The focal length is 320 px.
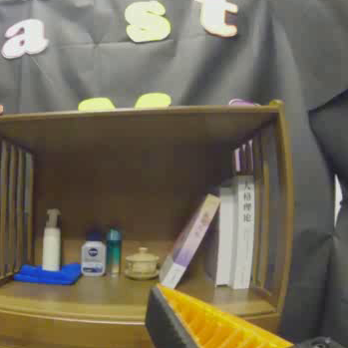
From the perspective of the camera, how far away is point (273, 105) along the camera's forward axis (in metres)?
0.56

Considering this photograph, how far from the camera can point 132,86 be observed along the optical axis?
1.29 metres

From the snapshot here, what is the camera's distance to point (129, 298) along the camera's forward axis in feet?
1.93

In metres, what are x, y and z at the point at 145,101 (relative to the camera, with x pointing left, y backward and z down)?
(0.108, -1.275, -0.337)

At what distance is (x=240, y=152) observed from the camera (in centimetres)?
79.6

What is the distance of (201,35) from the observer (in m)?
1.38

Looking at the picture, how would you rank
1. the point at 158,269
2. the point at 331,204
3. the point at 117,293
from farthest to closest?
the point at 331,204 → the point at 158,269 → the point at 117,293

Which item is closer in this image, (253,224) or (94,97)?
(253,224)

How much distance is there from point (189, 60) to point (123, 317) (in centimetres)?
121.0

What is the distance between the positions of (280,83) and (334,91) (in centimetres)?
29.8

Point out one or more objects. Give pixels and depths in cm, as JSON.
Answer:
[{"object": "brown wooden cabinet", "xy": [122, 280], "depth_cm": 73.0}, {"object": "folded blue cloth", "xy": [43, 276], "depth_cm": 65.0}]

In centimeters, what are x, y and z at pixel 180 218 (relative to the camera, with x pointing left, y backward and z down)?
(-1.9, -84.6, 13.4)

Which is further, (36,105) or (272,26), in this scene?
(272,26)

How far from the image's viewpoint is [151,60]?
1.33 m

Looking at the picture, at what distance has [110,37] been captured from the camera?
1343 mm

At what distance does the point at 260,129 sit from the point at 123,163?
38.3 centimetres

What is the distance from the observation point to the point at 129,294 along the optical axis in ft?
2.02

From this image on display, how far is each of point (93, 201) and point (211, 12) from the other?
124.9 centimetres
